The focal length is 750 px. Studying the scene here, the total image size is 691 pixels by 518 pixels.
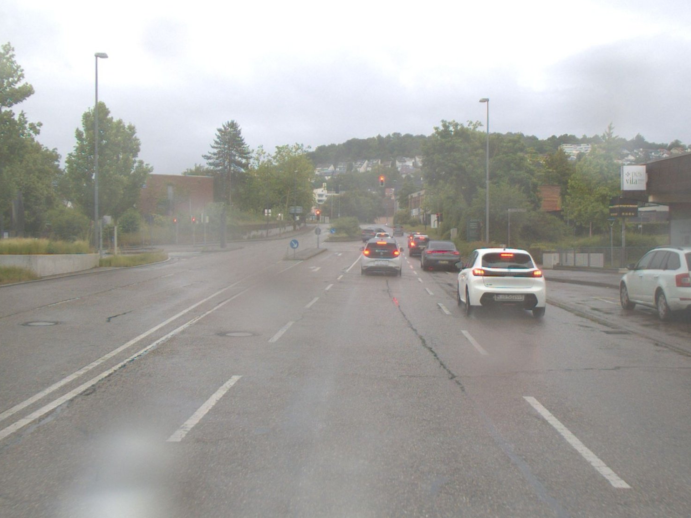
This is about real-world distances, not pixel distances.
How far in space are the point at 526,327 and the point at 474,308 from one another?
1.83 meters

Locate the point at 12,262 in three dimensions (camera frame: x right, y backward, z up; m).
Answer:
(-11.70, -26.52, -0.13)

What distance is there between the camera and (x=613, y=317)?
15.7 meters

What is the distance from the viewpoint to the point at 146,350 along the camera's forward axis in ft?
35.2

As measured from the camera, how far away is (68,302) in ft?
57.0

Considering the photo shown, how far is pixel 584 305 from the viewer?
18478 millimetres

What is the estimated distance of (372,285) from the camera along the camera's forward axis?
24527 millimetres

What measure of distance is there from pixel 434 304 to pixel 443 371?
8.85 metres

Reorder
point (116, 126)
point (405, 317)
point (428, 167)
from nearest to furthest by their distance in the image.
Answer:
point (405, 317) < point (116, 126) < point (428, 167)

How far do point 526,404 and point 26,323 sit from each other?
964 centimetres

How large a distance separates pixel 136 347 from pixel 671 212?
77.2 feet

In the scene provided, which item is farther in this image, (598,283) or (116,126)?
(116,126)

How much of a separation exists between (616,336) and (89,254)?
26118 millimetres

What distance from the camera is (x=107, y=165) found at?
37551mm

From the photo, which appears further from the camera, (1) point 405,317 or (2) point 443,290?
(2) point 443,290

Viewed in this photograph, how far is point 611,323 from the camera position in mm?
14698

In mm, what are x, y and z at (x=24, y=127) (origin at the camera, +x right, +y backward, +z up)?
(-10816, -25416, 4221)

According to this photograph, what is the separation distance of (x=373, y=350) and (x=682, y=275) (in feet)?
24.4

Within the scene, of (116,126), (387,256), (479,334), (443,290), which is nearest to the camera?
(479,334)

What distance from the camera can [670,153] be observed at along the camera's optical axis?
2436cm

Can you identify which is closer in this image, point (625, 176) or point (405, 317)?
point (405, 317)

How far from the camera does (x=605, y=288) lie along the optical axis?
2349 cm

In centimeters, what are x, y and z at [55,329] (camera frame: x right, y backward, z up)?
(-484, -1261, -112)
